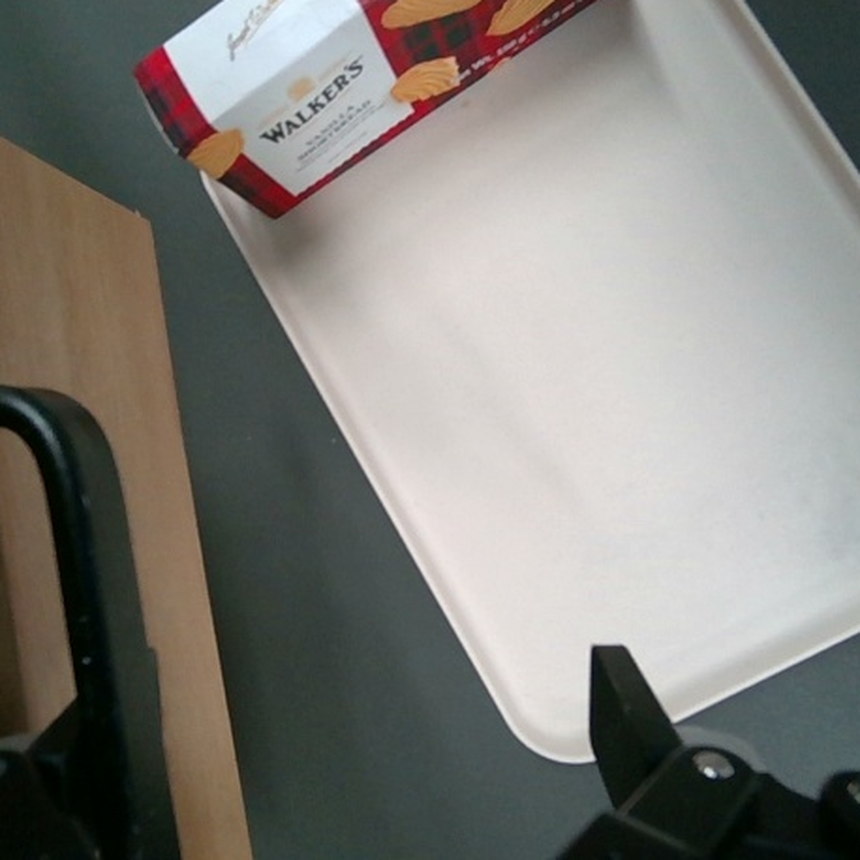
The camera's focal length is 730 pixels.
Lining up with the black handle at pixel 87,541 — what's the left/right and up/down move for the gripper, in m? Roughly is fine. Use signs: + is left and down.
0.04, -0.04
